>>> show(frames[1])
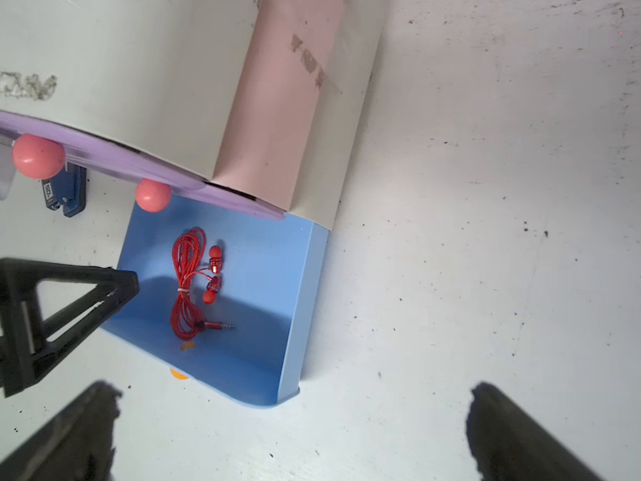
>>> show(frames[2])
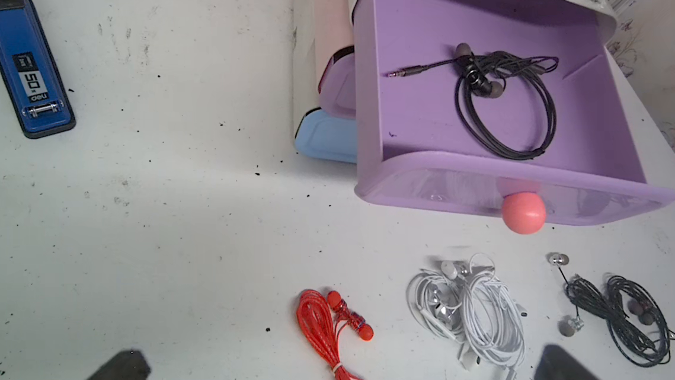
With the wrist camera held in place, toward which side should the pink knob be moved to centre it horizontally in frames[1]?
Right.

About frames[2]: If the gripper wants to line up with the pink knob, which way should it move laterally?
Right.

